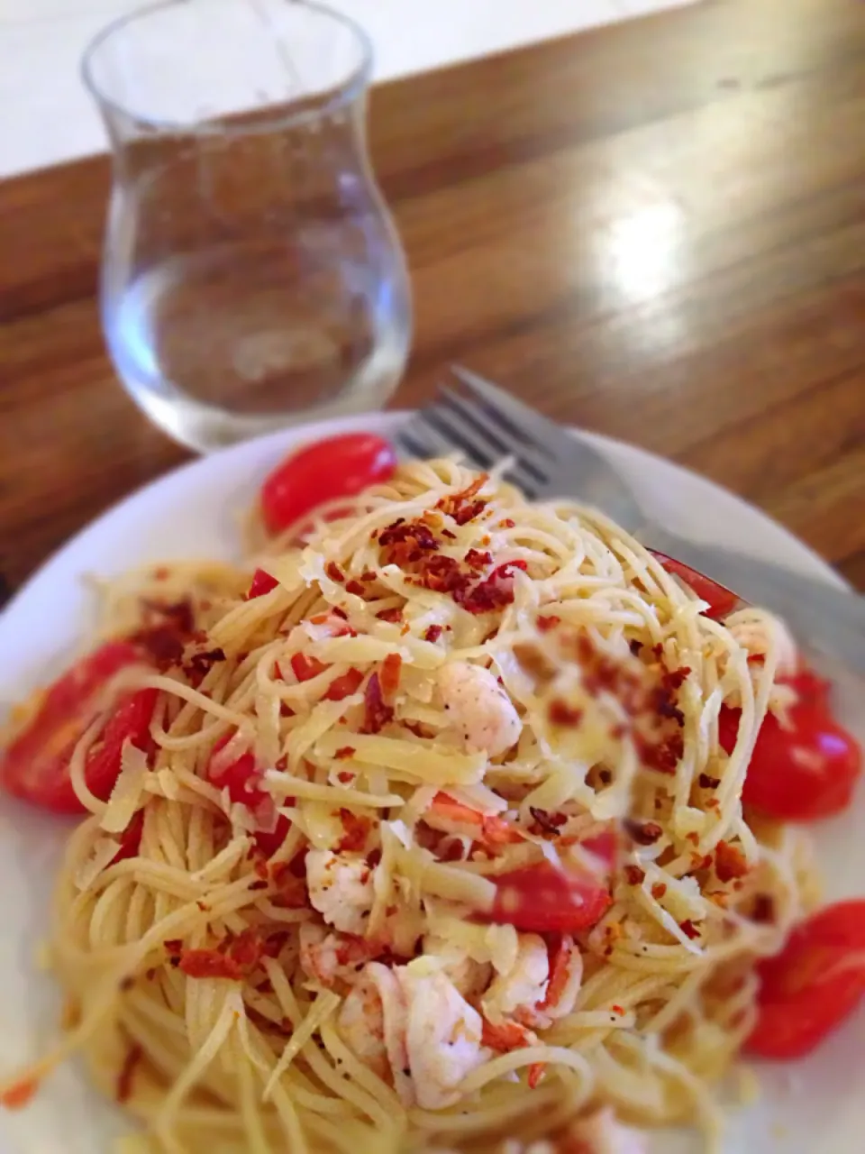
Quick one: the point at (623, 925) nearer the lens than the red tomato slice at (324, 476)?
yes
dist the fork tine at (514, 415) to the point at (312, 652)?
approx. 0.188 m
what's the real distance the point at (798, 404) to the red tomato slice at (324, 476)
approx. 0.165 m
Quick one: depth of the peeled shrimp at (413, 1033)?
approx. 0.290 m
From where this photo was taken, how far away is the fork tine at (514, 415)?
approx. 0.477 m
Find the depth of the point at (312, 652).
approx. 0.304 m
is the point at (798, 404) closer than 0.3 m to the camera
no
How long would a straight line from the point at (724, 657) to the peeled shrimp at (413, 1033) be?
approx. 0.083 m
